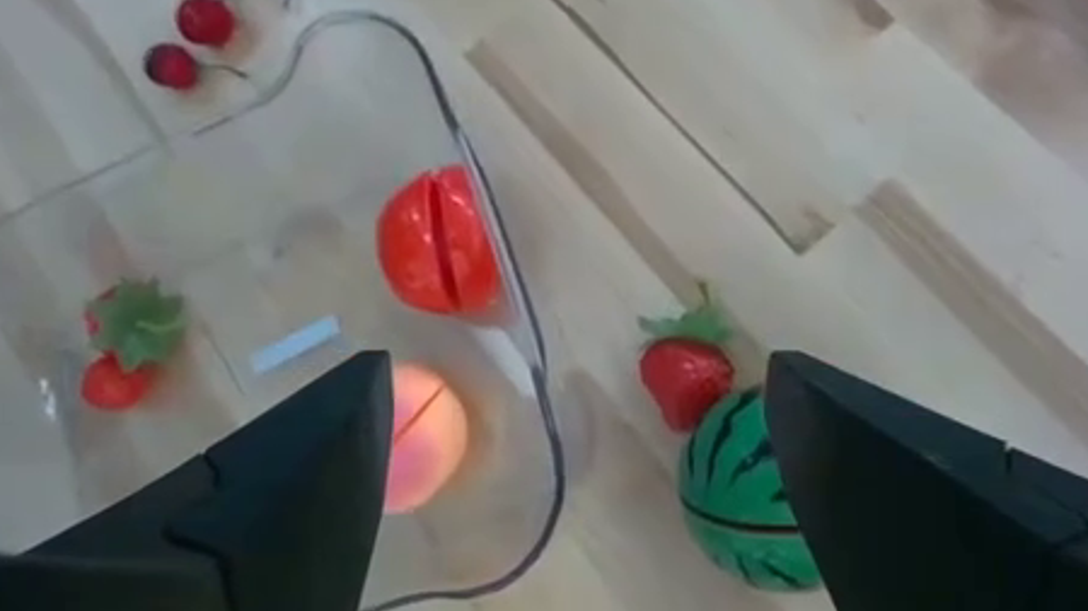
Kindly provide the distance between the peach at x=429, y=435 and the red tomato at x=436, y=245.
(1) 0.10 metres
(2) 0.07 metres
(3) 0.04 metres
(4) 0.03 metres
2

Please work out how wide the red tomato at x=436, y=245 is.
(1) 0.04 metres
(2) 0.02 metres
1

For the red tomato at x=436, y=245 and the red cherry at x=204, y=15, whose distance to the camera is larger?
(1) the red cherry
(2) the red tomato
1

